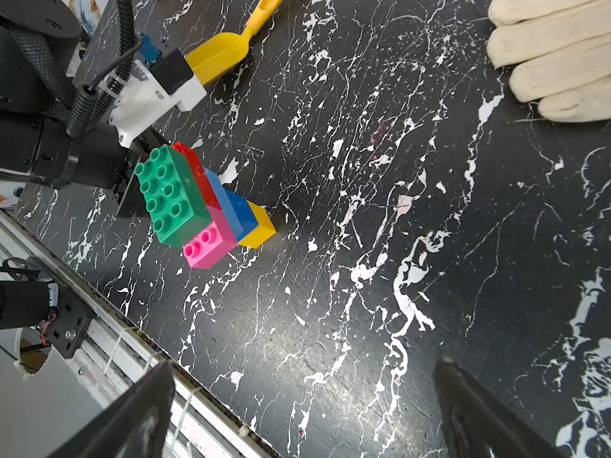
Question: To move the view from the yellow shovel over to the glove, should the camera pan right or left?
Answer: Right

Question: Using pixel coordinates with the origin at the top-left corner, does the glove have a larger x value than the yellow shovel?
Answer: Yes

